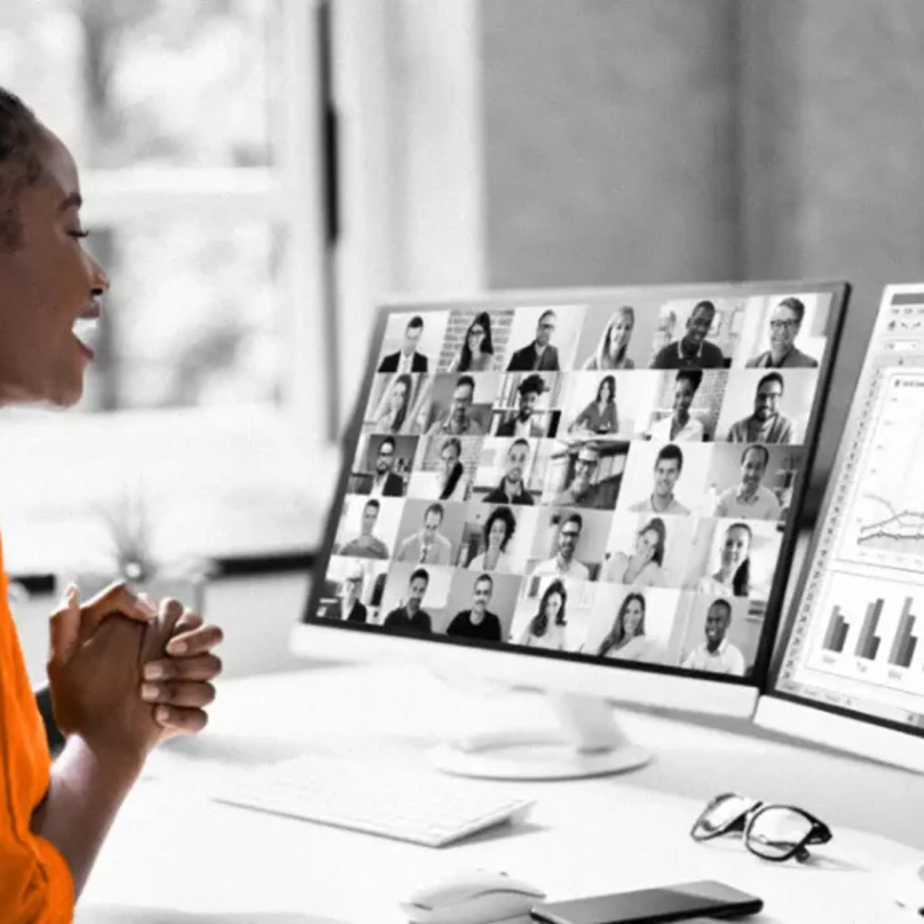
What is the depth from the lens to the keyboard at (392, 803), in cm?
147.5
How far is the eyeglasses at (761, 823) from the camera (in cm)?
137.0
